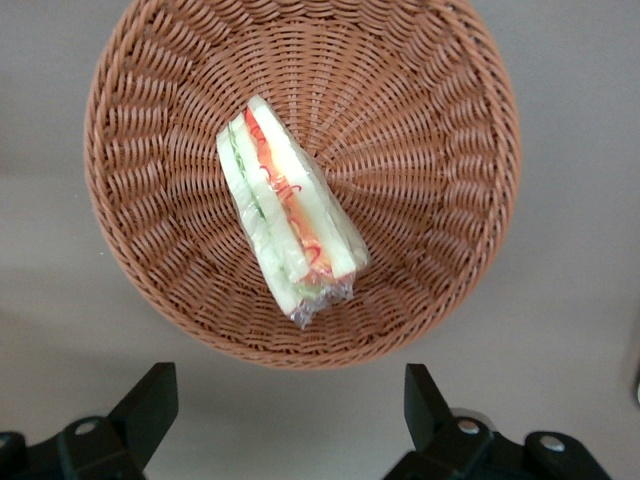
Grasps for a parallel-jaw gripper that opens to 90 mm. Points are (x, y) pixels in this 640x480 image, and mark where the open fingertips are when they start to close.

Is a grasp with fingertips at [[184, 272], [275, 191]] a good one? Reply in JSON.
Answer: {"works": false, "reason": "slips"}

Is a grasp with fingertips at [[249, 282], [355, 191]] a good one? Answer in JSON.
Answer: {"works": true}

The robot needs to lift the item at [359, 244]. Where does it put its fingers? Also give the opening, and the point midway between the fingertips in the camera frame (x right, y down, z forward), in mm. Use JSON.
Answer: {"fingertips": [[256, 268], [340, 198]], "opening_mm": 66, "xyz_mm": [-15, -6, 227]}

